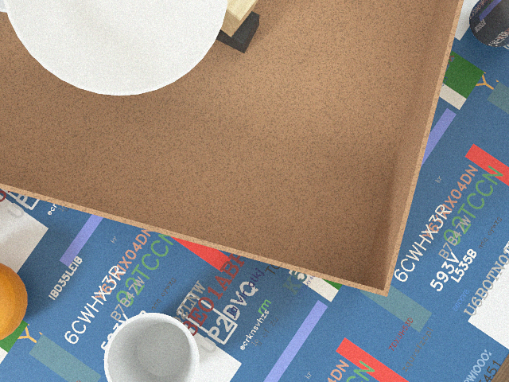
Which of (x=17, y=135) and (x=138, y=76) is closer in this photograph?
(x=138, y=76)

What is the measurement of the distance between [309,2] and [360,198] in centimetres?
20.5

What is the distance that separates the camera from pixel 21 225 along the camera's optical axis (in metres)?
0.707

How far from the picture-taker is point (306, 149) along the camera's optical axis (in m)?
0.712

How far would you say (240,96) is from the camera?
71.7 cm

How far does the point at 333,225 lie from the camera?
70.5cm

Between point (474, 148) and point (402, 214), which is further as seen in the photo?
point (474, 148)

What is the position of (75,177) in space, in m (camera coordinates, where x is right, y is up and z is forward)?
(-0.177, 0.014, 0.709)

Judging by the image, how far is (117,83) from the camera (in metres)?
0.626

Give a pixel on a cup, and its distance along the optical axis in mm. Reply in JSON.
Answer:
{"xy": [151, 351], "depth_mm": 692}

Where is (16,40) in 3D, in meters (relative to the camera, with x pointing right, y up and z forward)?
(-0.240, 0.151, 0.722)

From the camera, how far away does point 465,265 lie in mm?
705

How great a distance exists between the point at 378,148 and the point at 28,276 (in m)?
0.368

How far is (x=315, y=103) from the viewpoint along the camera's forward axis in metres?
0.717

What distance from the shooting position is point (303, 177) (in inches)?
27.94

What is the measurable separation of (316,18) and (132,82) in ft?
0.692

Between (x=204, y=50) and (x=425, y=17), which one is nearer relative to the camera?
(x=204, y=50)

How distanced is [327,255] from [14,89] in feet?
1.157
